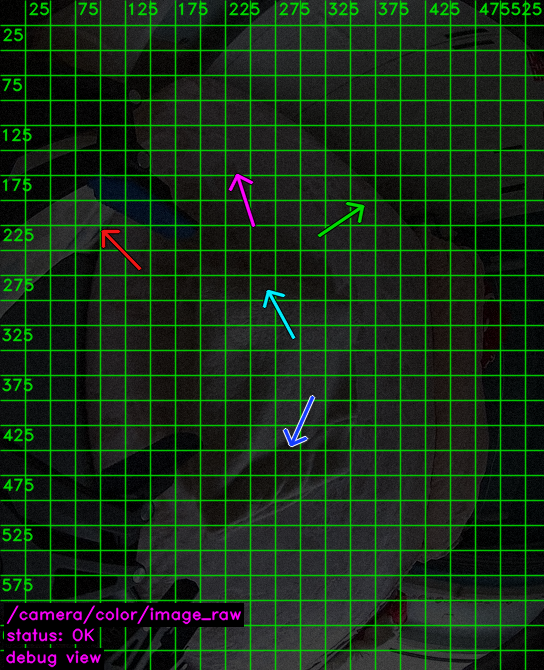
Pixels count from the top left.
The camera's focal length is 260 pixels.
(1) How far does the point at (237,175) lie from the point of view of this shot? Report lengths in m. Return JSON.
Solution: {"estimate_m": 0.315}
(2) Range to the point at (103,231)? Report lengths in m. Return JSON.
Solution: {"estimate_m": 0.207}
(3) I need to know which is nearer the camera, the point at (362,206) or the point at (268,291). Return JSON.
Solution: {"estimate": "point at (268,291)"}
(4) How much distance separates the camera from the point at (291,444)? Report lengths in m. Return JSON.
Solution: {"estimate_m": 0.257}
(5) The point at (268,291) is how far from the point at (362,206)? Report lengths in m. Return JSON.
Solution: {"estimate_m": 0.473}
